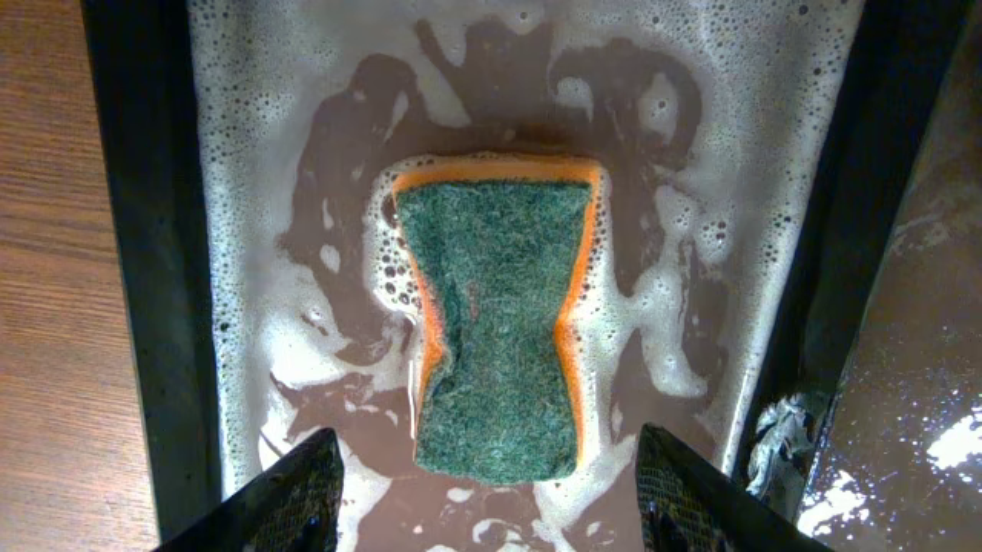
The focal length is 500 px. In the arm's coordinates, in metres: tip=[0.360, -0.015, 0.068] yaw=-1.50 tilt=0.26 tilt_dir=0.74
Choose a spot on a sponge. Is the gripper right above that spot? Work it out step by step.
Sponge: at (499, 212)
Where the gripper would land: (515, 358)
Error right in the picture: about -0.004 m
Error up in the picture: about 0.040 m
Picture right, in the arm's axes = (cos(yaw), sin(yaw)) = (cos(-1.50), sin(-1.50)) = (0.071, -0.997)
Picture up, in the arm's axes = (-sin(yaw), cos(yaw)) = (0.997, 0.071)
Move = error right * picture right + error up * picture up = -0.004 * (0.071, -0.997) + 0.040 * (0.997, 0.071) = (0.040, 0.007) m
Goal = tip + move = (0.360, -0.015) + (0.040, 0.007) = (0.400, -0.008) m
Length of the move = sqrt(0.040^2 + 0.007^2) = 0.041 m
Lined up (within 0.02 m)? 0.041 >= 0.02, so no
